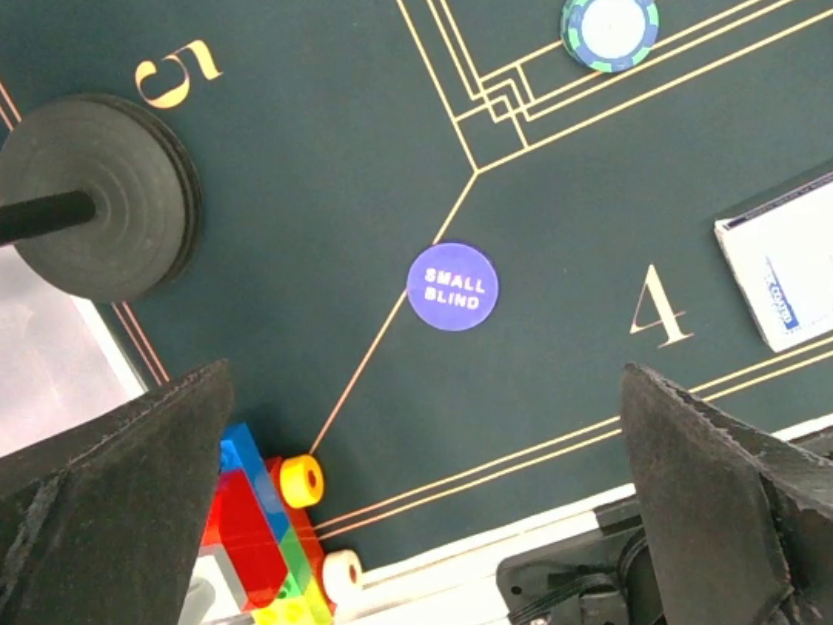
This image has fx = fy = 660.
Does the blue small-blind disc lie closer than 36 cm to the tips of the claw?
yep
